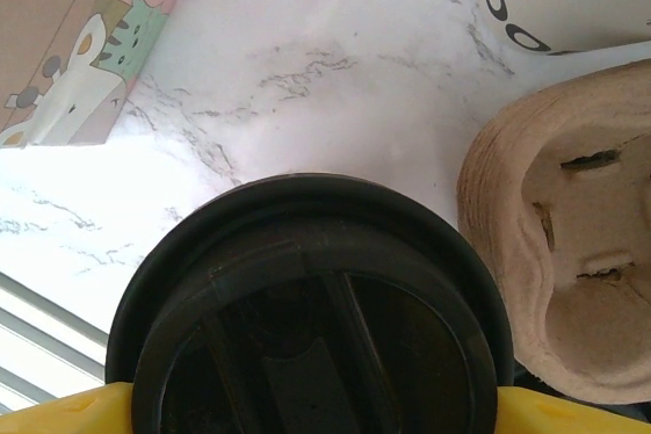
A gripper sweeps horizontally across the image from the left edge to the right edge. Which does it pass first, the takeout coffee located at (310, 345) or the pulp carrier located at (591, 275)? the takeout coffee
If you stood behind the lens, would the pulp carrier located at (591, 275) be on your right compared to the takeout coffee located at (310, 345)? yes
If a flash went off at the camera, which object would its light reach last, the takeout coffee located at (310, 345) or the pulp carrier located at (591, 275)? the pulp carrier
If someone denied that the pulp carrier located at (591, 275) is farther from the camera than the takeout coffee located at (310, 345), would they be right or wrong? wrong
